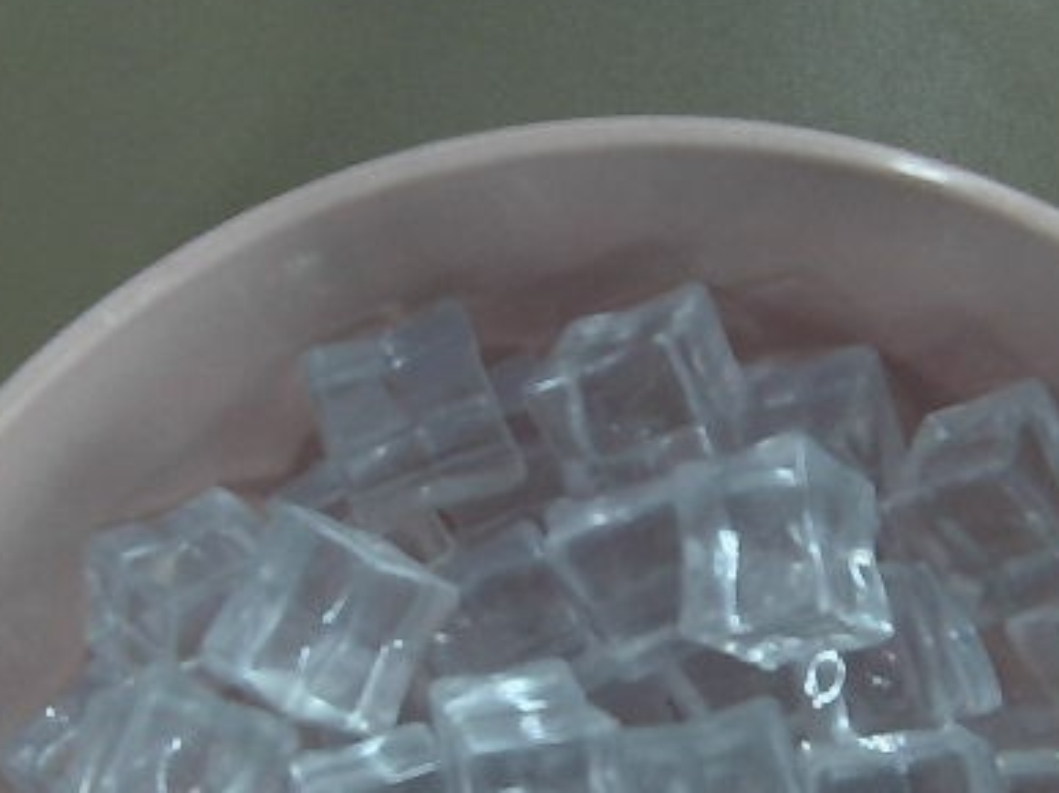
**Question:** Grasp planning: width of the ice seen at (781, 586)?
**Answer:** ~2.4 cm

